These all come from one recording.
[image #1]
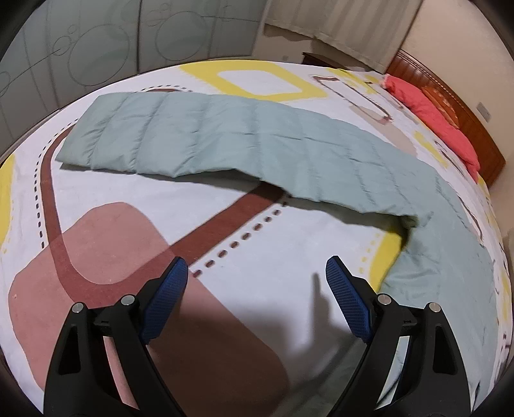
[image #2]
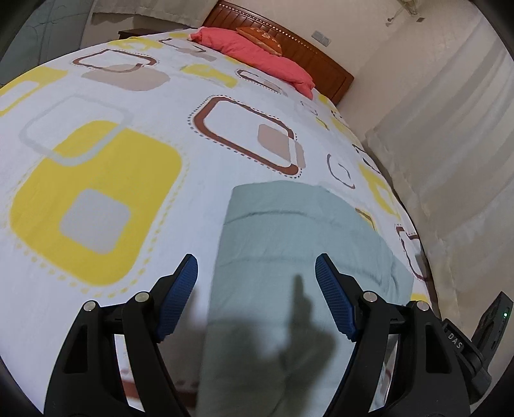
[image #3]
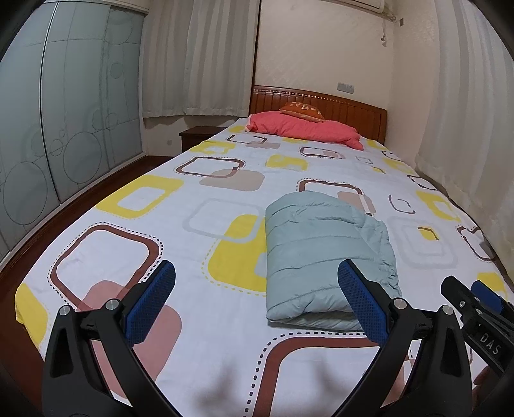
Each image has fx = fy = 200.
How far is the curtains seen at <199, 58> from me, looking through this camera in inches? The depth is 58.3 in.
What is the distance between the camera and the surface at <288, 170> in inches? Estimated at 29.9 in.
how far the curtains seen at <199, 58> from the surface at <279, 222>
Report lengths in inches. About 77.3 in.
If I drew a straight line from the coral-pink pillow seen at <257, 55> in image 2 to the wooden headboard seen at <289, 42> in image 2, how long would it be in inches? 21.8 in
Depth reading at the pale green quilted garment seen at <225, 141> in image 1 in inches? About 6.2 in.
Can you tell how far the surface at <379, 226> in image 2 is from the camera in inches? About 18.6 in.
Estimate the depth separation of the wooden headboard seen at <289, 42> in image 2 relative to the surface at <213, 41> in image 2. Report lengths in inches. My estimate is 13.1 in.
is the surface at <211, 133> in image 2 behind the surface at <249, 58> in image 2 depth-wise Nope
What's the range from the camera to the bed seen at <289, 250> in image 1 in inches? 5.4 in.
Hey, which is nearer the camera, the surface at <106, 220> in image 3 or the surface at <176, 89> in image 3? The surface at <106, 220> in image 3 is nearer the lens.
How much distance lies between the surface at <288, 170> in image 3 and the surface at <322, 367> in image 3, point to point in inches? 26.6 in or so.
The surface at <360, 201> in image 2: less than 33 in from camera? Yep
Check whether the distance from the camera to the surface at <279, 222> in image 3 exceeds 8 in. Yep
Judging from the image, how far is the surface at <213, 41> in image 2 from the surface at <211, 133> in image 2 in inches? Around 41.0 in.
